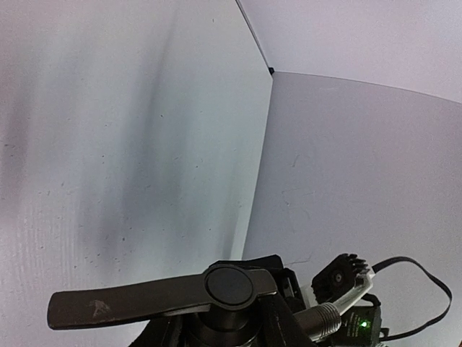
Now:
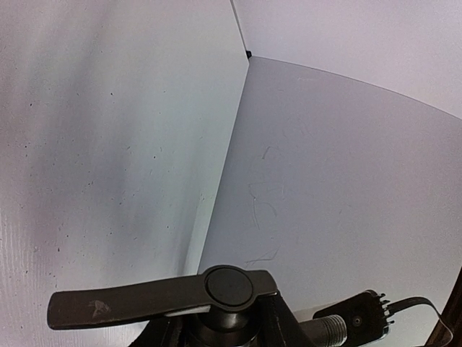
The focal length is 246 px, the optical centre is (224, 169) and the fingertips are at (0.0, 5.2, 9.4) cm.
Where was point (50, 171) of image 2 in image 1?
[117, 176]
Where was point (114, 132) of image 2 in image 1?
[164, 146]
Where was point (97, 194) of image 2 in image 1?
[151, 196]
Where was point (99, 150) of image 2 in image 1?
[153, 160]
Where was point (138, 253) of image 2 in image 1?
[185, 250]
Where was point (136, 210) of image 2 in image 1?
[182, 212]
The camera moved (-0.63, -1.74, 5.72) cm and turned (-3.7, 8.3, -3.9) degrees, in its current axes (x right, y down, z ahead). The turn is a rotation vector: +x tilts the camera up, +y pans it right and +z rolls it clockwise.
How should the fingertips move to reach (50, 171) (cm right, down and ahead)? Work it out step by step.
Match in image 1: (117, 176)
Lens distortion: too large to triangulate
Estimated depth ≈ 15.2 cm
Right of the camera ≈ -13.0 cm
Down from the camera ≈ 0.2 cm
From the fingertips = (right, down, depth) - fingertips = (-13.0, 0.2, 15.2) - (0.0, 5.2, 9.4) = (-13.0, -5.0, 5.8) cm
Is that point where the fingertips would close? no
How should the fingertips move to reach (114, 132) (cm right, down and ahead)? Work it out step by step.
Match in image 1: (164, 146)
Lens distortion: too large to triangulate
Estimated depth ≈ 21.9 cm
Right of the camera ≈ -10.6 cm
Down from the camera ≈ -3.5 cm
From the fingertips = (right, down, depth) - fingertips = (-10.6, -3.5, 21.9) - (0.0, 5.2, 9.4) = (-10.6, -8.7, 12.5) cm
Is that point where the fingertips would close? no
